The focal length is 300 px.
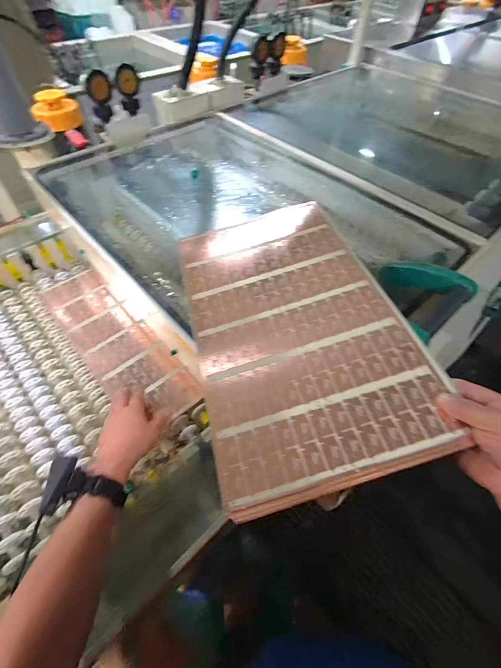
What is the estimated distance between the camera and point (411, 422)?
36.3 cm

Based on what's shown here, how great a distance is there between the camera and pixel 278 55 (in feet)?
3.76

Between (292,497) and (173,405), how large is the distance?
0.33 meters

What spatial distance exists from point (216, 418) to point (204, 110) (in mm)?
1077

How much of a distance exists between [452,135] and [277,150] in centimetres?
128.3

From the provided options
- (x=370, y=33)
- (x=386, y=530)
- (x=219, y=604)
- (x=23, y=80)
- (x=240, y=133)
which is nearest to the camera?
(x=240, y=133)

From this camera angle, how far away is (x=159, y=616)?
0.44m

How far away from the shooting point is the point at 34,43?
1533mm

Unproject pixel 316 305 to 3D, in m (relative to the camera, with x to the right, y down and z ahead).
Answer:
(0.107, -0.046, 0.492)

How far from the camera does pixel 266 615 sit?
1172mm

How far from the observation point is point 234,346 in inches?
18.51

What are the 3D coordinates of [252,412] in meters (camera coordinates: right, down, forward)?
(0.003, 0.105, 0.406)

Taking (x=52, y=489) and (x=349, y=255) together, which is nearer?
(x=52, y=489)

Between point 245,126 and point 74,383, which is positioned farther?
point 245,126

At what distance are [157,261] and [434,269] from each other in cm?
65.3

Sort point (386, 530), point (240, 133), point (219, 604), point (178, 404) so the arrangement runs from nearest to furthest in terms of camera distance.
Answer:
point (178, 404), point (240, 133), point (219, 604), point (386, 530)

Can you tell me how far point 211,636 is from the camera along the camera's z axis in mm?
1070

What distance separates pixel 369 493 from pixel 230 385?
50.37 inches

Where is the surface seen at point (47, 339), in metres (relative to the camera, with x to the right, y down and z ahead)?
(-0.481, 0.014, 0.721)

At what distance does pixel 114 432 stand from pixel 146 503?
16.6 cm

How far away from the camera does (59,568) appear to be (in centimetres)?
32.7

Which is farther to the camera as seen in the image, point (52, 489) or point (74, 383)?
point (74, 383)

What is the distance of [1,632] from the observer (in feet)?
0.93
